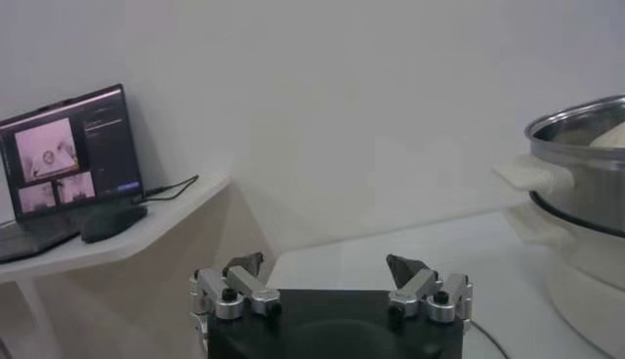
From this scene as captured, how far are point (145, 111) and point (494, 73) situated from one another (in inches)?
29.22

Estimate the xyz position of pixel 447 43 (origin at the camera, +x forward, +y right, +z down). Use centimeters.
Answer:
(61.1, 25.6, -26.3)

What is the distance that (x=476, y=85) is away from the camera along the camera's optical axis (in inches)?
24.47

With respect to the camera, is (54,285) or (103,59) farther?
(54,285)

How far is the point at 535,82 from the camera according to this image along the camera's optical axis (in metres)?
0.607

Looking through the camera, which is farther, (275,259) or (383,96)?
(275,259)

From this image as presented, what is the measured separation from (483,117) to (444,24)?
0.637 feet

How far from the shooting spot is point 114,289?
85.8 centimetres

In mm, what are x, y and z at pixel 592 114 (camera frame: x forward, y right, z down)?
(401, 351, -84)

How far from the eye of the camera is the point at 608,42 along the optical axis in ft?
1.888

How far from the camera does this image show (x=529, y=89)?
24.05 inches

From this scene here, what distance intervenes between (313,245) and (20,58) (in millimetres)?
805

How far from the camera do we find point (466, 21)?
0.598 metres

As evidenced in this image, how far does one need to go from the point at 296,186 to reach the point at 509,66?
485 millimetres

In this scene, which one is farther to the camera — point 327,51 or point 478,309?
point 327,51

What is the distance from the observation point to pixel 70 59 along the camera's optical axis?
72.2 centimetres

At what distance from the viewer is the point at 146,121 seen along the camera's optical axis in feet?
2.401

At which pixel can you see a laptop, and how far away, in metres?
(69, 161), 0.733 metres
